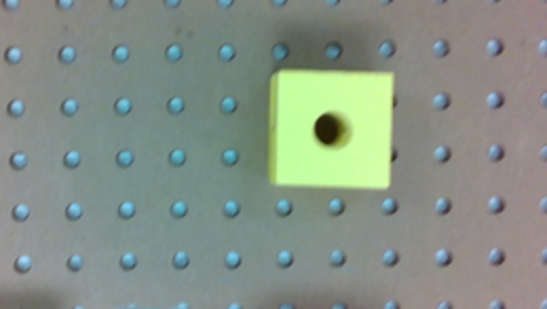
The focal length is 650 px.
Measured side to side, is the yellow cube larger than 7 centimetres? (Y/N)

N.

